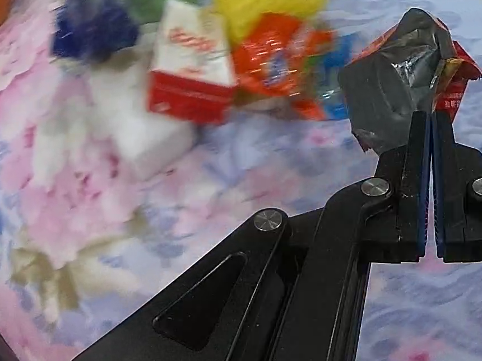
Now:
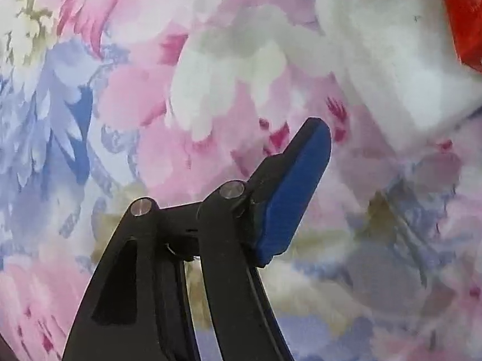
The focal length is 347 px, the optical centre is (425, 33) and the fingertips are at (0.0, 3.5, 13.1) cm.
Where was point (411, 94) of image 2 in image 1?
[124, 139]
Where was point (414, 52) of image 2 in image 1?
[129, 110]
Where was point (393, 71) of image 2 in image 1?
[116, 126]
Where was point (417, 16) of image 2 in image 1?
[133, 85]
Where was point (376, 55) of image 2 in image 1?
[108, 117]
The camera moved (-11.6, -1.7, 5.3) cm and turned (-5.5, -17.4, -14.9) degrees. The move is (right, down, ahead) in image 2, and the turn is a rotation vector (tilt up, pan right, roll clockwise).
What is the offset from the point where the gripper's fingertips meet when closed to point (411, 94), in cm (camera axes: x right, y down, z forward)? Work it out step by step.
In image 1: (124, 139)
Lens distortion: too large to triangulate
Depth ≈ 11.8 cm
Right of the camera = (x - centre x) * depth / focal length = (411 - 425) * 11.8 / 347 = -0.5 cm
Down from the camera = (y - centre y) * depth / focal length = (94 - 33) * 11.8 / 347 = 2.1 cm
Offset = (right, down, depth) - fingertips = (-0.5, 2.1, 11.8) - (0.0, 3.5, 13.1) = (-0.5, -1.4, -1.3) cm
Between the fingers? maybe
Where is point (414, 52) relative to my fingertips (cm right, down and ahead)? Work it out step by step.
In image 1: (129, 110)
Lens distortion: too large to triangulate
Depth ≈ 12.6 cm
Right of the camera = (x - centre x) * depth / focal length = (414 - 425) * 12.6 / 347 = -0.4 cm
Down from the camera = (y - centre y) * depth / focal length = (52 - 33) * 12.6 / 347 = 0.7 cm
Offset = (right, down, depth) - fingertips = (-0.4, 0.7, 12.6) - (0.0, 3.5, 13.1) = (-0.4, -2.8, -0.5) cm
Between the fingers? no
